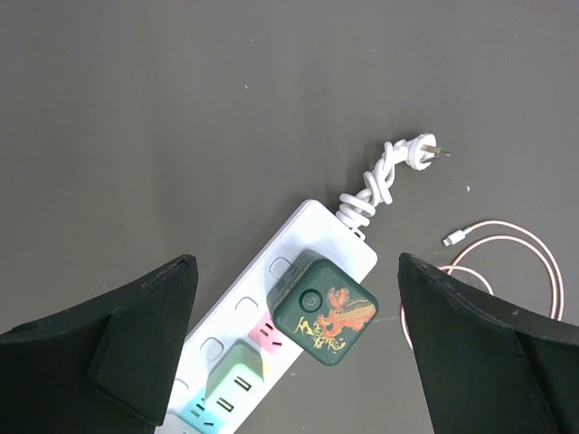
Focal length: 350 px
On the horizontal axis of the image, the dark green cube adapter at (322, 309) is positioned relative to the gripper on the right.
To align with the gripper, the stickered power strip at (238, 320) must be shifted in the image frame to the right.
